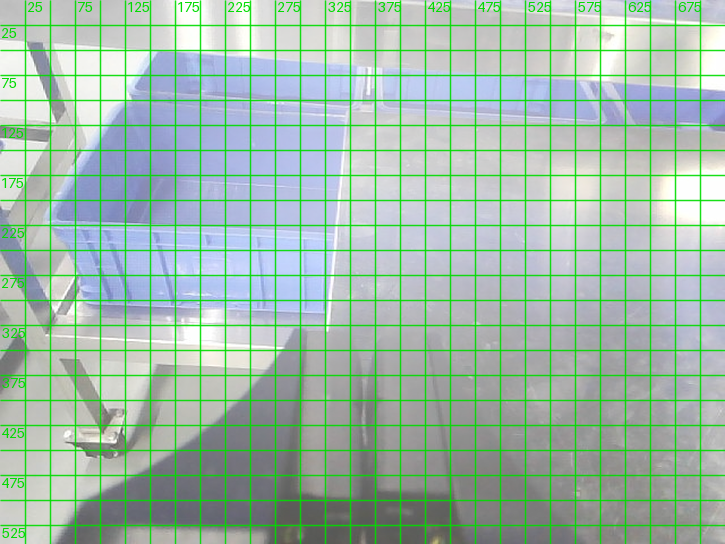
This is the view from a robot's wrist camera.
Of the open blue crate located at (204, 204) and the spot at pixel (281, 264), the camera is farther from the open blue crate located at (204, 204).
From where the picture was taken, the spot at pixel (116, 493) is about 0.064 meters away.
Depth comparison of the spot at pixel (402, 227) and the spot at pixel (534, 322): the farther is the spot at pixel (402, 227).
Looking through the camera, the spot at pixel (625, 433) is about 0.295 meters away.
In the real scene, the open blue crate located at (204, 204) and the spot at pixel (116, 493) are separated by 1.008 meters, point to point.
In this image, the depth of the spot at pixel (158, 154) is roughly 1.038 meters.
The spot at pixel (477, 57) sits 0.488 meters from the camera.
